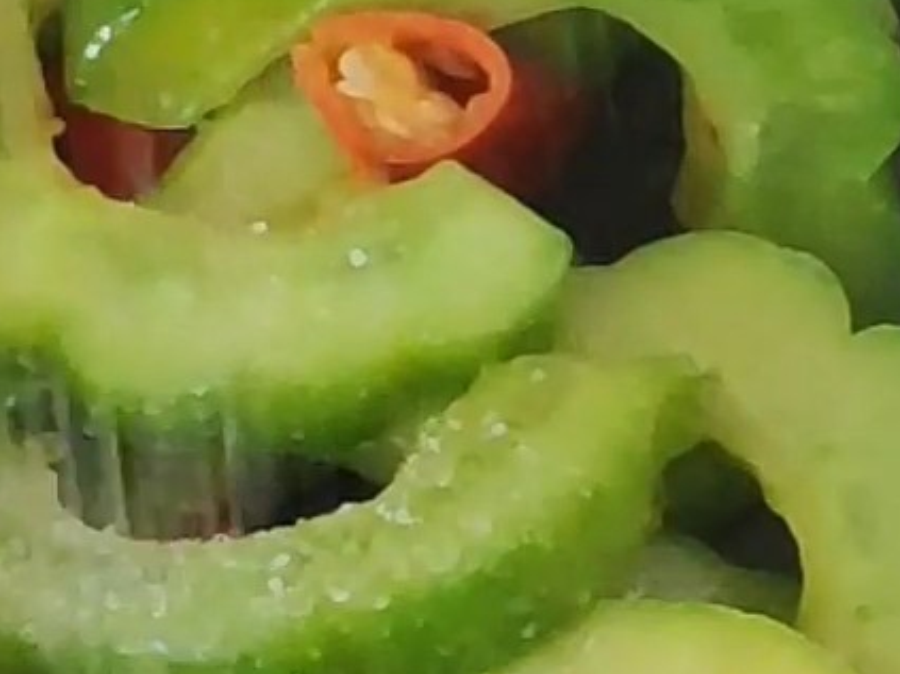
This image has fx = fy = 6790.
the chopped red pepper at [439, 100] width (real): 1 cm.
depth to the chopped red pepper at [439, 100]: 37 cm.
